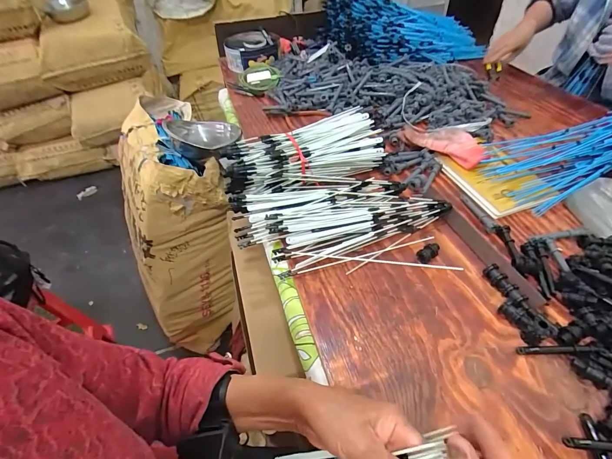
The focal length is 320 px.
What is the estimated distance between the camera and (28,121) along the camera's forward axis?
2.021 m

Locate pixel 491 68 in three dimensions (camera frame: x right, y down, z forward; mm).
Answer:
(649, -564, 1124)

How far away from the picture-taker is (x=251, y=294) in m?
0.631

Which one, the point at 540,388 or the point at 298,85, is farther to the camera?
the point at 298,85

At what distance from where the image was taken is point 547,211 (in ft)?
1.946

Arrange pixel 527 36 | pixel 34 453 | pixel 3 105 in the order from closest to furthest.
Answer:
pixel 34 453 < pixel 527 36 < pixel 3 105

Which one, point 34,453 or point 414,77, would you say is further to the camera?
point 414,77

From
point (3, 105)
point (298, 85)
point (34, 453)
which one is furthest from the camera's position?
point (3, 105)

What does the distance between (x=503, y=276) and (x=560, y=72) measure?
110.8 cm

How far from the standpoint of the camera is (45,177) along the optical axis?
7.342 ft

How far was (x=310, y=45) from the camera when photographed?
1.247 m

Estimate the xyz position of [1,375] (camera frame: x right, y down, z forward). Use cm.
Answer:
(-17.8, 8.5, 18.8)

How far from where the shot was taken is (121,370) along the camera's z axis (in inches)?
12.38

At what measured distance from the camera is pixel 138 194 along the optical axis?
81.1cm

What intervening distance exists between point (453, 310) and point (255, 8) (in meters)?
2.680

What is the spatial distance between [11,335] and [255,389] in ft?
0.704

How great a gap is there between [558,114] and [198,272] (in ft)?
3.719

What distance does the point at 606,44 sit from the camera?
85.1 centimetres

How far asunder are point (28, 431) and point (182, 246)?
2.440 ft

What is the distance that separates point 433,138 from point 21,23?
226.3 centimetres

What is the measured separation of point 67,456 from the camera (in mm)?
196

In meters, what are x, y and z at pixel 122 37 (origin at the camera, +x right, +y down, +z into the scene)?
(-1.050, -1.100, 1.845)
